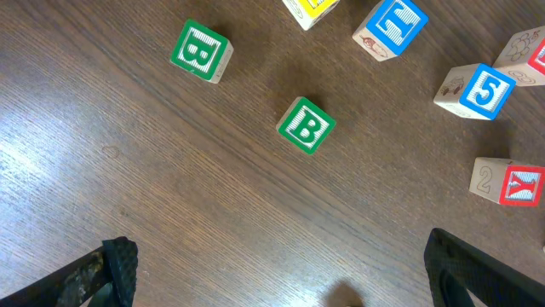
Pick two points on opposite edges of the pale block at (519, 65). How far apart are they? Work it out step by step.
Physical span ≈ 3.8 cm
Opposite edges: (519, 33), (519, 85)
Span in the image = 85 − 33 = 52 px
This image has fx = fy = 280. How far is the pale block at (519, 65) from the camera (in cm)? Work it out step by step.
Depth = focal length × physical span ÷ span in the image = 280 × 3.8 ÷ 52 = 20.5 cm
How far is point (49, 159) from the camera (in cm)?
22.3
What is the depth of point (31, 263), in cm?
24.1
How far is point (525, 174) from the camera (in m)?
0.201
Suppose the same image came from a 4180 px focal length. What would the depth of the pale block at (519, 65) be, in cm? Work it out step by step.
Depth = focal length × physical span ÷ span in the image = 4180 × 3.8 ÷ 52 = 305.5 cm
